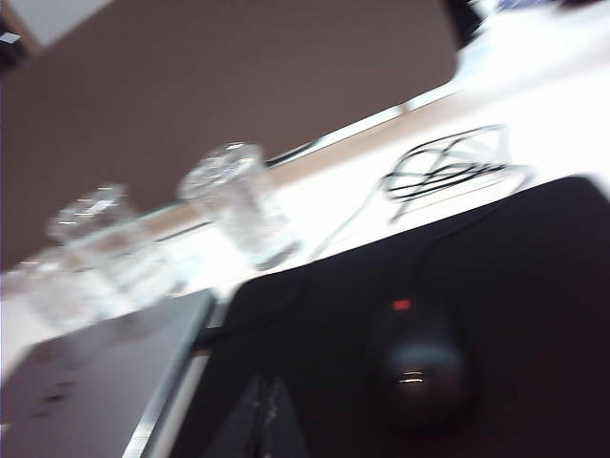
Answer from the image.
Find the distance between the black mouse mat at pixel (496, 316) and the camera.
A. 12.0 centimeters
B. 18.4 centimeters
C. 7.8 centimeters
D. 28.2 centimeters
D
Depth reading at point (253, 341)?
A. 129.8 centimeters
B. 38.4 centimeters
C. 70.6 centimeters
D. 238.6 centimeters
B
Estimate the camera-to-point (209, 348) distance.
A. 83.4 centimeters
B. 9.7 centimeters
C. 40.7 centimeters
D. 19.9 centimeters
C
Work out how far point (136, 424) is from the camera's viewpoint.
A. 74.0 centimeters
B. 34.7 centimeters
B
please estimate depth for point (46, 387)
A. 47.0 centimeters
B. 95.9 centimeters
A
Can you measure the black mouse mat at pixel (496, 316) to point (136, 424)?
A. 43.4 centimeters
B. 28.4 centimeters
B
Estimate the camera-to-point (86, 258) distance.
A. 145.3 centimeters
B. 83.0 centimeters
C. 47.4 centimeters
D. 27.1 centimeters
C
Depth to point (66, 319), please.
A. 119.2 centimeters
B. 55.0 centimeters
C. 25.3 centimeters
B
